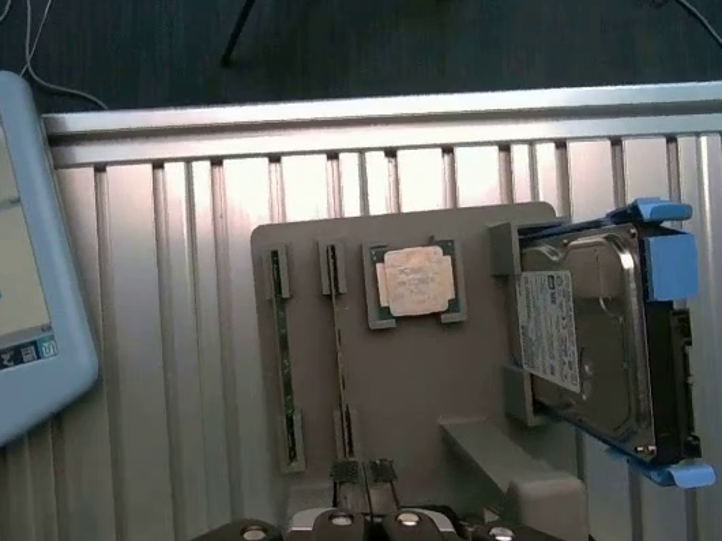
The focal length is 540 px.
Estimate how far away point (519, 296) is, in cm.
33.5
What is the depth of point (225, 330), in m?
0.368
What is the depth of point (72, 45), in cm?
119.2
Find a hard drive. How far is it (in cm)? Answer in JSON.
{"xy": [601, 285], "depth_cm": 23.9}
